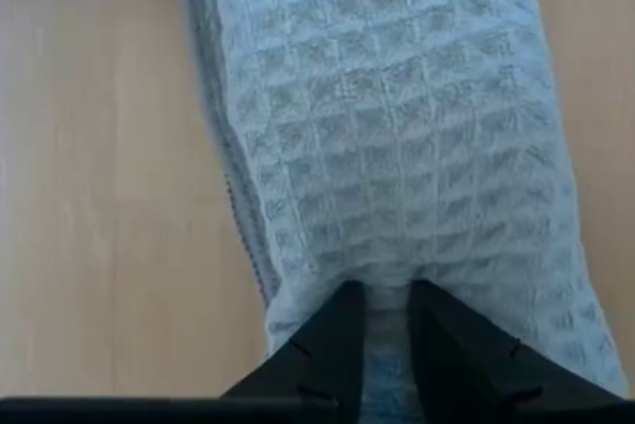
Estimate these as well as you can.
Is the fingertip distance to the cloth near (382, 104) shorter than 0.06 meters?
yep
